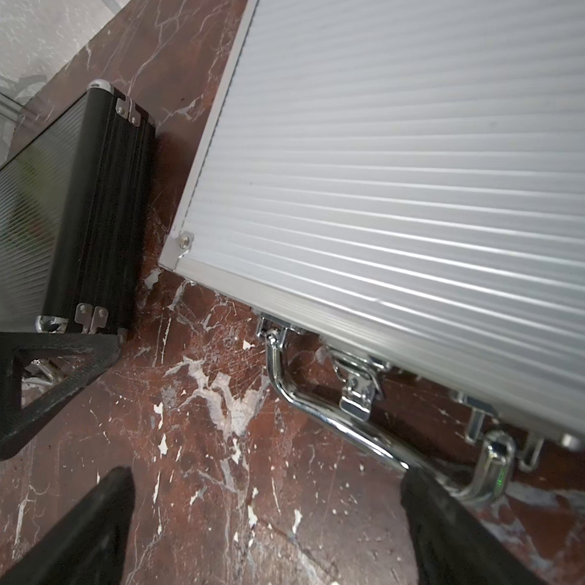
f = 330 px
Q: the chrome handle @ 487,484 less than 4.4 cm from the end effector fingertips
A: no
